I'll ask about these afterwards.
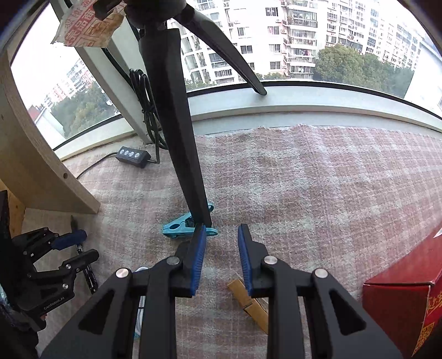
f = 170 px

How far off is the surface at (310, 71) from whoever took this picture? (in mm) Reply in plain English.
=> It's about 181 mm away.
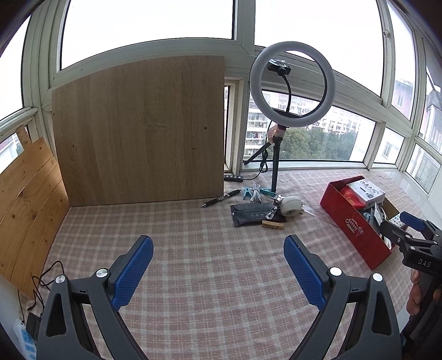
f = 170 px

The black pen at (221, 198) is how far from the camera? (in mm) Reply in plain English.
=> It's roughly 506 mm from the lens.
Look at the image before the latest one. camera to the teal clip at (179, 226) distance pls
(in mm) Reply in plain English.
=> I'd estimate 150 mm.
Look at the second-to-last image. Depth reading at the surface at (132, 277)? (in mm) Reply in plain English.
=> 66 mm or so.
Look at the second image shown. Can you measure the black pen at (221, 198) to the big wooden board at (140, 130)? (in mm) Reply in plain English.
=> About 301 mm, straight-line.
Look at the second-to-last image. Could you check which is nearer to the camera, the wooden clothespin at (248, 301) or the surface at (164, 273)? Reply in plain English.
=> Should be the surface at (164, 273).
